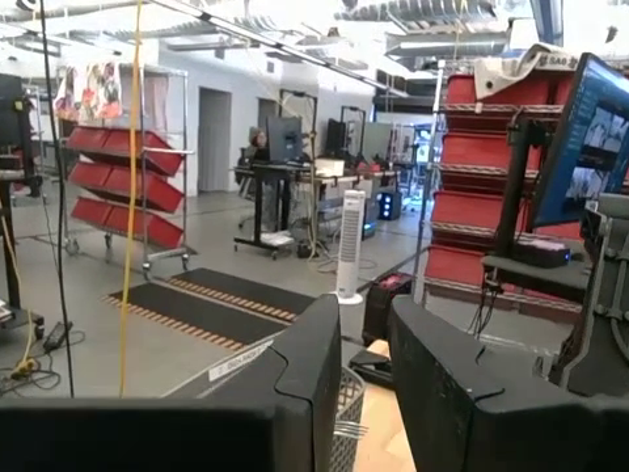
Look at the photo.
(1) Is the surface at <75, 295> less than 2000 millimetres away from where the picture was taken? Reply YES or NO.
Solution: NO
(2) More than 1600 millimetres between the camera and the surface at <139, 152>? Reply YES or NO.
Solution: YES
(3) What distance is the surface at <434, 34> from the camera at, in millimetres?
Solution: 5009 millimetres
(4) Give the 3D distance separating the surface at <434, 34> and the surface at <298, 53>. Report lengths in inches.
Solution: 65.9 inches
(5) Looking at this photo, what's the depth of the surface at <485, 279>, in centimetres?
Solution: 125.6 centimetres
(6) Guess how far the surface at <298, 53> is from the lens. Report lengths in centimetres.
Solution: 534.7 centimetres
